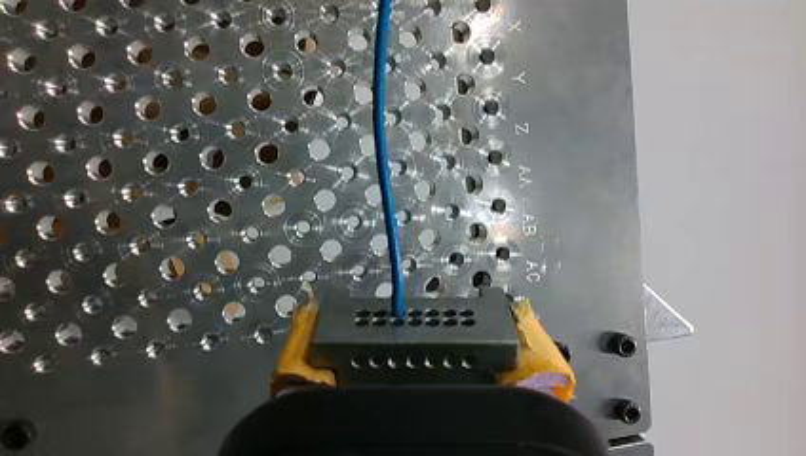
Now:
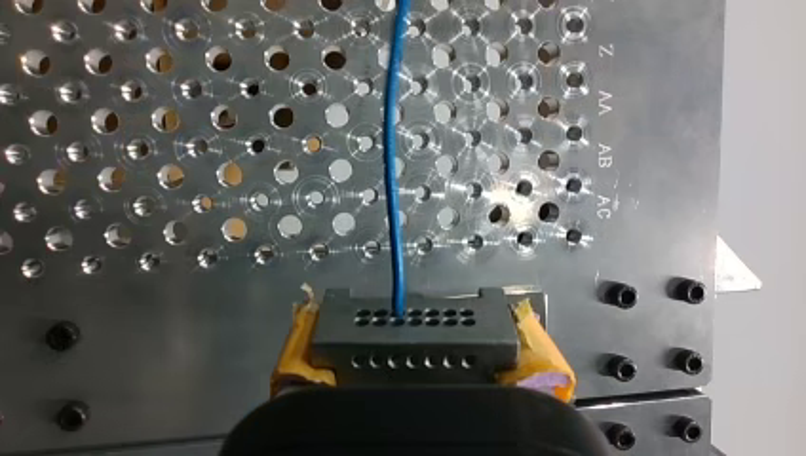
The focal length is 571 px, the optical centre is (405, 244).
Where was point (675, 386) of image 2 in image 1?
[615, 435]
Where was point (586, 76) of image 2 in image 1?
[506, 153]
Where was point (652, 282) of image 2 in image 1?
[585, 338]
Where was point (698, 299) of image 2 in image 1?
[629, 352]
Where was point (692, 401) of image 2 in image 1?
[634, 449]
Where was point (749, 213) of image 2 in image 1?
[676, 264]
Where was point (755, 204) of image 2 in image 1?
[680, 254]
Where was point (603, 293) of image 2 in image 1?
hidden
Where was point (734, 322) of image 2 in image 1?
[672, 366]
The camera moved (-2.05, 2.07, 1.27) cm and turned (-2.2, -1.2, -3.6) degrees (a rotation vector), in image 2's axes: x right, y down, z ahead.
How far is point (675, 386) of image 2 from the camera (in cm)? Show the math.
Same point in image 1: (615, 435)
Lens distortion: small
Corrected for the turn = (615, 435) rotated by (2.2, 1.2, 3.6) degrees = (614, 425)
Parallax in x = 614 − 675 = -61 px
Pixels from centre = 614 − 405 = 209 px
Depth = (focal length × move right − pixels from centre × move ahead) / parallax = (571 × (-2.05) − 209 × 1.27) / (-61) = (-1170.55 − 265.43) / (-61) = -1435.98 / (-61) = 23.5 cm
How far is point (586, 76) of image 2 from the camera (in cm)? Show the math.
Same point in image 1: (506, 153)
Lens distortion: small
Corrected for the turn = (506, 153) rotated by (2.2, 1.2, 3.6) degrees = (525, 137)
Parallax in x = 525 − 586 = -61 px
Pixels from centre = 525 − 405 = 120 px
Depth = (focal length × move right − pixels from centre × move ahead) / parallax = (571 × (-2.05) − 120 × 1.27) / (-61) = (-1170.55 − 152.4) / (-61) = -1322.95 / (-61) = 21.7 cm
